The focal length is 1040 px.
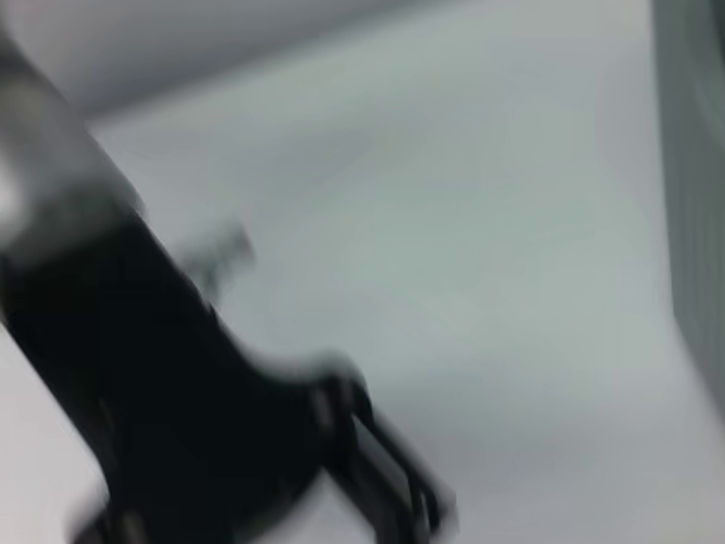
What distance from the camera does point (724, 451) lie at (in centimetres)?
40.7

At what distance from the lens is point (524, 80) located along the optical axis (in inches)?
22.91

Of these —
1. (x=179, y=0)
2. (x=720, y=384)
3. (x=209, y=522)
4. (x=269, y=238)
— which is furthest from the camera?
(x=179, y=0)

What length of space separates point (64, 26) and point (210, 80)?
9.2 centimetres

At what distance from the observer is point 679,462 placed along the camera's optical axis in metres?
0.409

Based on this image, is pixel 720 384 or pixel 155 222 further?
pixel 155 222

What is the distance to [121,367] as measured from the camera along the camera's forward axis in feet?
0.875

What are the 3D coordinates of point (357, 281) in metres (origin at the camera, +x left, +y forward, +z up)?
(0.003, 0.511, -0.005)

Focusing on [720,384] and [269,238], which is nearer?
[720,384]

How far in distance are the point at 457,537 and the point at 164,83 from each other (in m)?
0.384

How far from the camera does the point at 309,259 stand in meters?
0.528

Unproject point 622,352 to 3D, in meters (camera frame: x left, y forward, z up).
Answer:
(-0.112, 0.448, -0.034)

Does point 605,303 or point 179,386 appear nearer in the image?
point 179,386

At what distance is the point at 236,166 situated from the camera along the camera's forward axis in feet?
1.938

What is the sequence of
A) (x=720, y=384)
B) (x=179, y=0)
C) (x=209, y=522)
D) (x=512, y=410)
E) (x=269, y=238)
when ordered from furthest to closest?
(x=179, y=0), (x=269, y=238), (x=512, y=410), (x=720, y=384), (x=209, y=522)

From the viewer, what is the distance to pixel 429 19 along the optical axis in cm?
64.2

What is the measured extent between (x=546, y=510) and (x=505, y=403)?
5.2 centimetres

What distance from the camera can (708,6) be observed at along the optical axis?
0.285 metres

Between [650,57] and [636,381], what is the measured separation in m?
0.214

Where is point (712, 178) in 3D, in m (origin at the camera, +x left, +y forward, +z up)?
(-0.107, 0.319, 0.029)

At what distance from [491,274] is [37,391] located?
22.6 centimetres

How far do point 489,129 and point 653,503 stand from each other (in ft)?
0.766

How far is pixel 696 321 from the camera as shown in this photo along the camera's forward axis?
393mm
